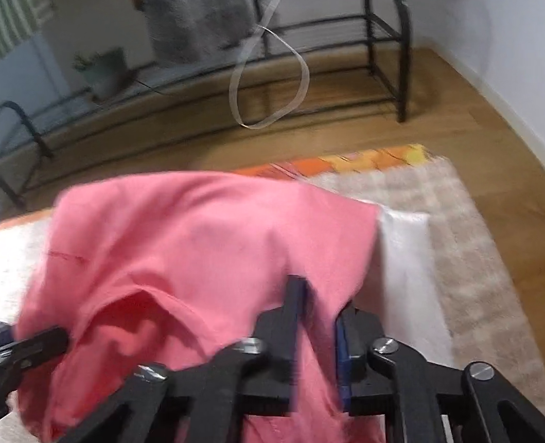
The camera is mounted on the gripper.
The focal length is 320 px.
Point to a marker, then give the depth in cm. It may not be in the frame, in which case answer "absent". absent
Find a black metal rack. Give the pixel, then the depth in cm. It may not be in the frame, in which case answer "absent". (383, 50), 100.8 centimetres
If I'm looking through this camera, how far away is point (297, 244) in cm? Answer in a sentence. Seen from the camera, point (297, 244) lies at a depth of 14.2 centimetres.
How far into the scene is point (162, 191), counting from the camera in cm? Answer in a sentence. In camera coordinates, point (162, 191) has a depth of 19.5 centimetres.
